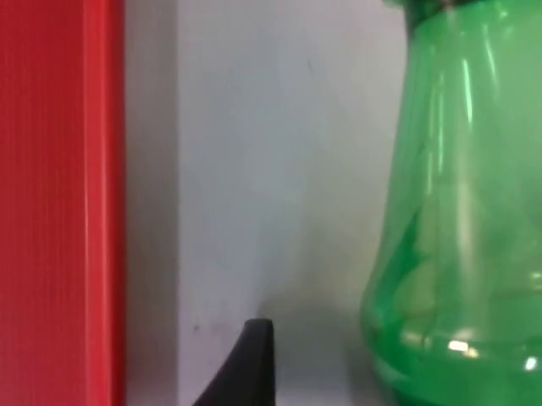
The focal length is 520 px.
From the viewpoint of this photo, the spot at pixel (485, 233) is 122 mm away.
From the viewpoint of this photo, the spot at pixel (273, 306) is 126 mm away.
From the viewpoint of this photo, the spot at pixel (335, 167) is 126 mm away.
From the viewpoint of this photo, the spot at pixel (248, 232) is 125 mm away.
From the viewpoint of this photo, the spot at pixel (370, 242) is 128 mm away.
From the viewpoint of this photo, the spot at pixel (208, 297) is 124 mm away.
